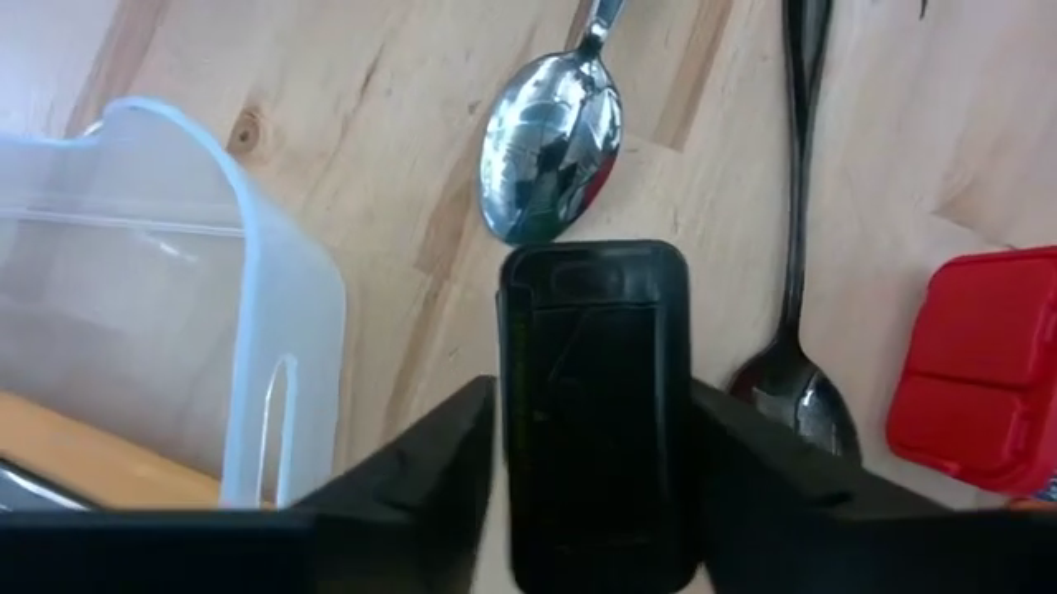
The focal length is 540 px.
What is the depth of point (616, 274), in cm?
8.3
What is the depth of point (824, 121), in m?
0.174
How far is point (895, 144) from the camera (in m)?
0.176
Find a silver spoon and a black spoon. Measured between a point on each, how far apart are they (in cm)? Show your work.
Silver spoon: at (552, 132), depth ~ 15.8 cm
Black spoon: at (780, 380), depth ~ 16.0 cm
Offset across the image ~ 10.0 cm
Depth offset = 16.0 - 15.8 = 0.2 cm
Distance = sqrt(offset across the image**2 + depth offset**2) = sqrt(10.0**2 + 0.2**2) = 10.0 cm
